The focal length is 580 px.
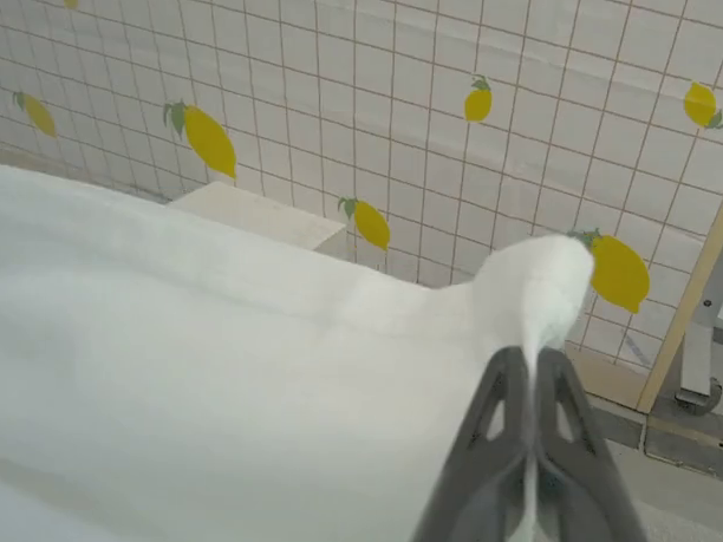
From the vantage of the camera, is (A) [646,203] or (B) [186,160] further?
(B) [186,160]

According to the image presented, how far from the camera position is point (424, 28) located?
0.652m

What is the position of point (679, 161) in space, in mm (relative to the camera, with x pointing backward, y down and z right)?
(-555, -117, 326)

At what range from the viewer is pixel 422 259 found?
80.3 centimetres

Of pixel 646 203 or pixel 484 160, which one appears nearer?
pixel 646 203

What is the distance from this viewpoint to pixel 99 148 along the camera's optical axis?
41.07 inches

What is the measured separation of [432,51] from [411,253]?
0.266 m

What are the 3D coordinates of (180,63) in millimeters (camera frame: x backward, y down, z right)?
(-865, -275, -232)

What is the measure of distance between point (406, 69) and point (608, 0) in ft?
0.781

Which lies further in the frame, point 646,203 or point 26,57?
point 26,57

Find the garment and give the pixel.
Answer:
(46, 384)

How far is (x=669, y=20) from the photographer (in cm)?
50.8

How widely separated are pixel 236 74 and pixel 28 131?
0.486 m

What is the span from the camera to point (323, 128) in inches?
31.05

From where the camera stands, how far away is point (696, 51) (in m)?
0.505

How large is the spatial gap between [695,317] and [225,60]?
29.15 inches

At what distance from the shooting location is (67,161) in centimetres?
110.5

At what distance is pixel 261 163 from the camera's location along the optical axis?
0.877 metres
